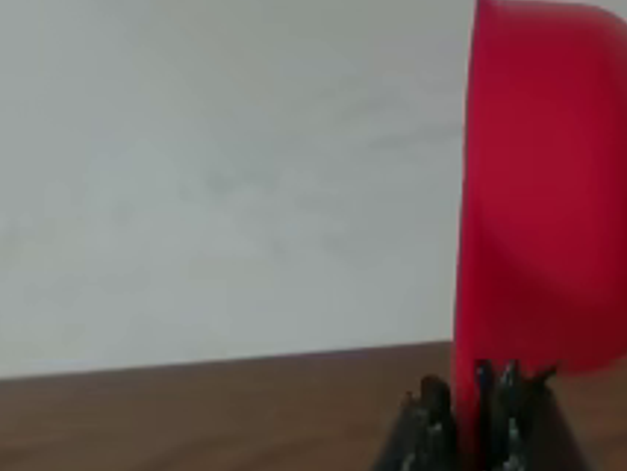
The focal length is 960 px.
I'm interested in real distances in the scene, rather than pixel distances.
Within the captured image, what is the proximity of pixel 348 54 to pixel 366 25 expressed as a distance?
0.073ft

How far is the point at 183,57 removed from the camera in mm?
543

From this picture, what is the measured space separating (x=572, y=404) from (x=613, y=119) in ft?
1.341

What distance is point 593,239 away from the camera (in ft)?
0.332

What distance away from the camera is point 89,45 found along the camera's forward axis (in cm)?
57.8

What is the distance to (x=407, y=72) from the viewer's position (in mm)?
470

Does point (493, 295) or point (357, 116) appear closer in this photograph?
point (493, 295)

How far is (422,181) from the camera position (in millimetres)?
514

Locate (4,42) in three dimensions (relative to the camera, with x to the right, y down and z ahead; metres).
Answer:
(-0.189, -0.121, 0.615)

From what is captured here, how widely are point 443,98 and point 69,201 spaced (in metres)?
0.326

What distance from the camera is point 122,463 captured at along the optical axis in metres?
0.703

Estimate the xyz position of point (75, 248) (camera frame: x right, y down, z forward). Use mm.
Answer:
(-169, 7, 732)

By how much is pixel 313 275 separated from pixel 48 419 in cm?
31.3

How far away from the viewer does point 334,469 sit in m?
0.560

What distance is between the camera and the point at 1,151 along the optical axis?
69.7 centimetres

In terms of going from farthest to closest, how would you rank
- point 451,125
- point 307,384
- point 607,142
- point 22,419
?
1. point 22,419
2. point 307,384
3. point 451,125
4. point 607,142

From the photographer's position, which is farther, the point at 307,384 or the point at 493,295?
the point at 307,384

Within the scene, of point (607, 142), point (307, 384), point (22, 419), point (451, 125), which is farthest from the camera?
point (22, 419)

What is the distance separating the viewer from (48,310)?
81.3cm

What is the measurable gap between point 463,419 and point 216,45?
454mm

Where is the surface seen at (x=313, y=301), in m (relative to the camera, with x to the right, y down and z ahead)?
(0.003, 0.042, 0.635)

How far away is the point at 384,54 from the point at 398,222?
0.365ft
